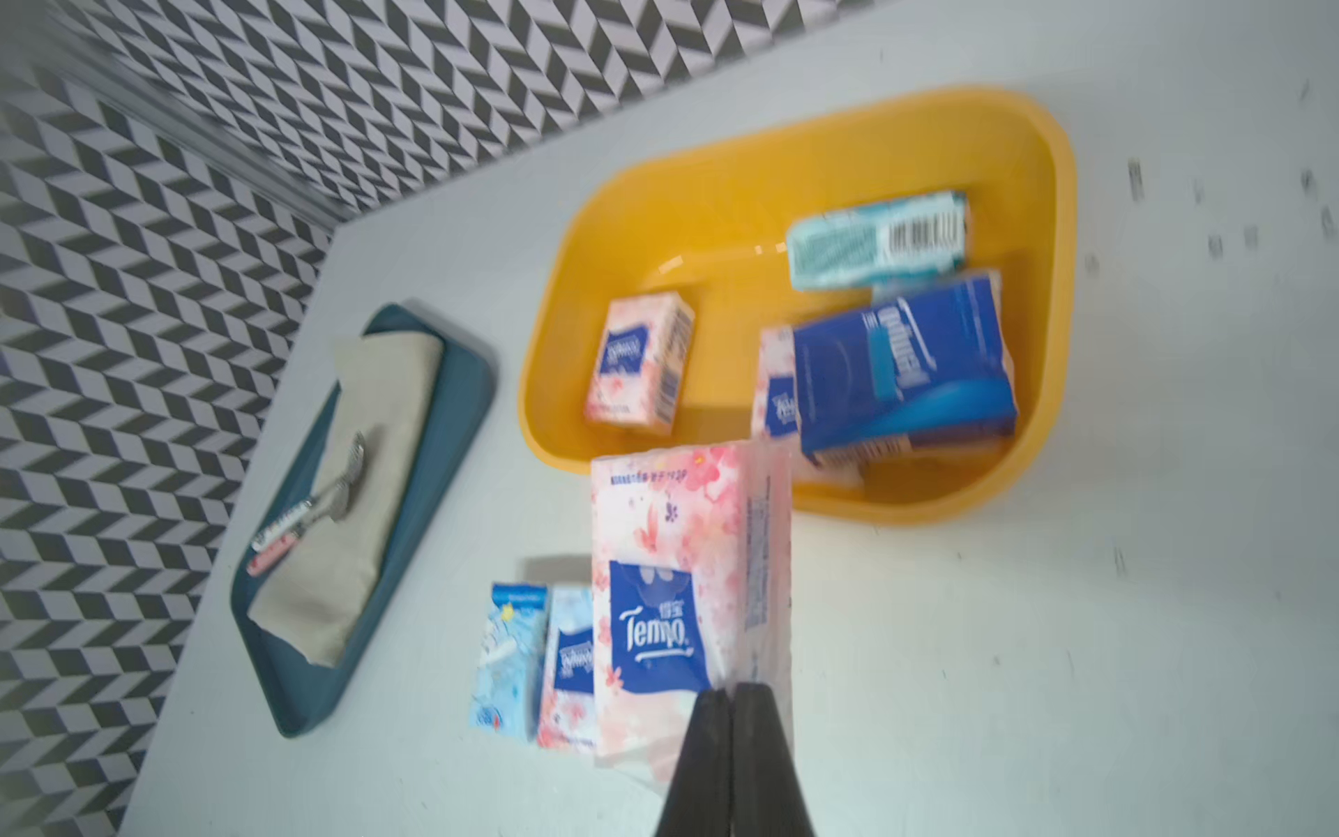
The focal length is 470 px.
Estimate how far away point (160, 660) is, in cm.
51.5
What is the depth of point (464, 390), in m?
0.38
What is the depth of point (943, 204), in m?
0.18
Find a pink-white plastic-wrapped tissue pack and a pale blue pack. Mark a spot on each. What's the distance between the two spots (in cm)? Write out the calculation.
Pink-white plastic-wrapped tissue pack: pixel (648, 326), depth: about 26.2 cm
Pale blue pack: pixel (504, 707), depth: about 24.3 cm
Offset in the image plane: about 20.3 cm
Depth offset = 26.2 - 24.3 = 1.9 cm
Straight-line distance = sqrt(offset in the image plane^2 + depth offset^2) = sqrt(20.3^2 + 1.9^2) = 20.4 cm
